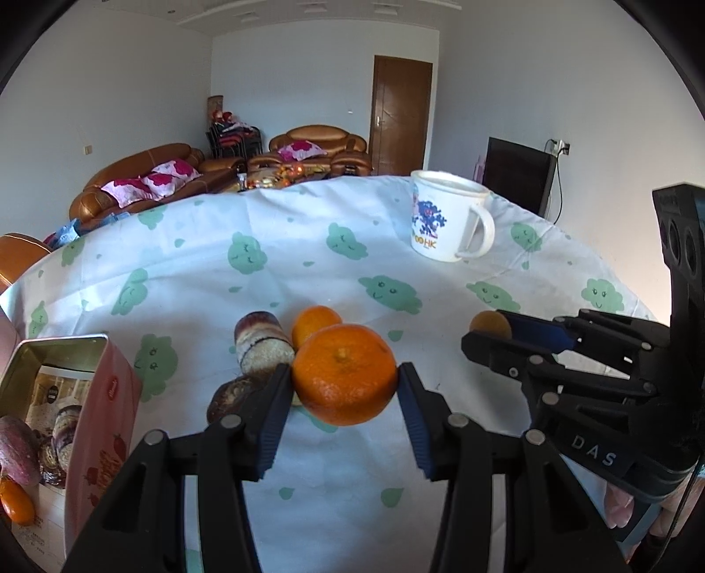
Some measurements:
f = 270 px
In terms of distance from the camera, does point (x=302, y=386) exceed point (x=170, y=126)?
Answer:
Nope
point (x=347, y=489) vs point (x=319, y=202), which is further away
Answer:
Point (x=319, y=202)
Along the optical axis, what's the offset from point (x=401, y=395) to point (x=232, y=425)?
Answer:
-1.5 inches
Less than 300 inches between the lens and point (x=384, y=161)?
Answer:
Yep
